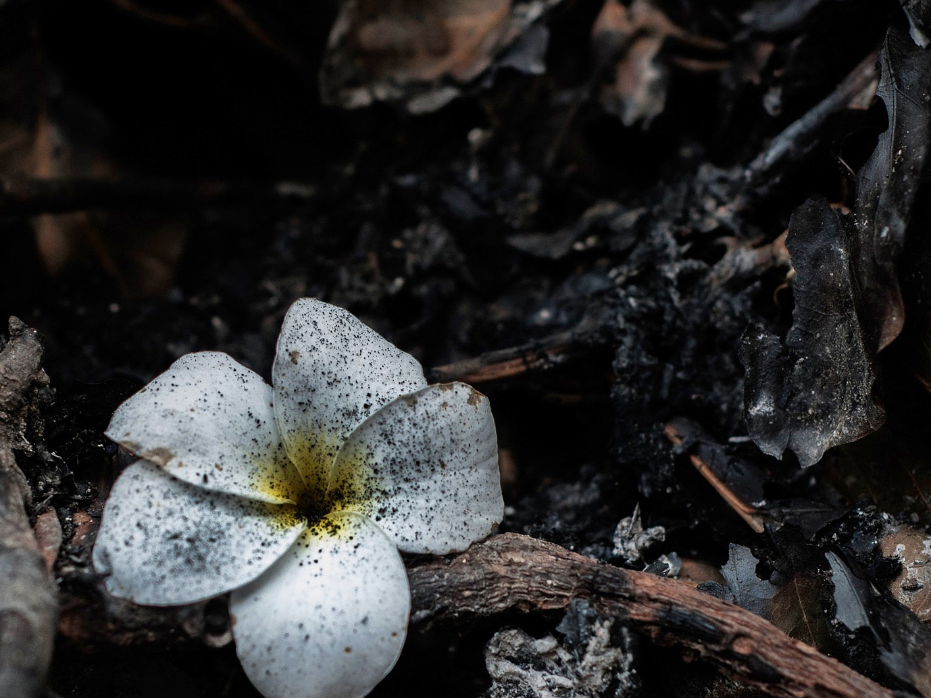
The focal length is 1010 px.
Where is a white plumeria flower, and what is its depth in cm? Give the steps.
Position in the image: (300, 499)
Edge pixels: (110, 590), (488, 407)
Span in pixels = √((488 − 110)² + (590 − 407)²) = 420 px
True span ≈ 7.1 cm
Depth = focal length × true span ÷ span in pixels = 1010 × 7.1 ÷ 420 = 17.1 cm
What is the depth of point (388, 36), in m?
0.273
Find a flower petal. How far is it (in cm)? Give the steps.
Position in the image: (184, 538)
Edge pixels: (98, 538), (295, 538)
Span in pixels = 295 − 98 = 197 px
True span ≈ 3.2 cm
Depth = focal length × true span ÷ span in pixels = 1010 × 3.2 ÷ 197 = 16.4 cm
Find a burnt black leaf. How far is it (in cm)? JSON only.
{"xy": [900, 161], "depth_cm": 18.4}
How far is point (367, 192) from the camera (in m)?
0.274
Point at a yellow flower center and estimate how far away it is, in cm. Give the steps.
Position in the image: (312, 488)
Edge pixels: (254, 474), (361, 499)
Span in pixels = √((361 − 254)² + (499 − 474)²) = 110 px
True span ≈ 1.9 cm
Depth = focal length × true span ÷ span in pixels = 1010 × 1.9 ÷ 110 = 17.4 cm
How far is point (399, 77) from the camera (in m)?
0.273
